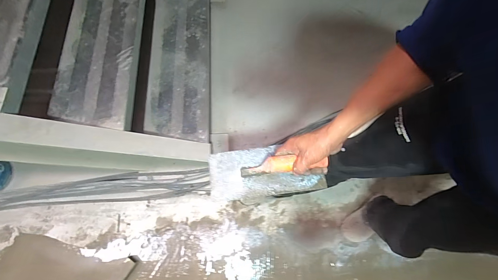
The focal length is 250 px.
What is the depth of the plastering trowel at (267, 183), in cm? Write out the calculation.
Edges: (210, 189), (324, 174)
True size ≈ 24.1 cm
Apparent size = sqrt((324 - 210)^2 + (189 - 174)^2) = 115 px
Depth = focal length * true size / apparent size = 250 * 24.1 / 115 = 52.4 cm
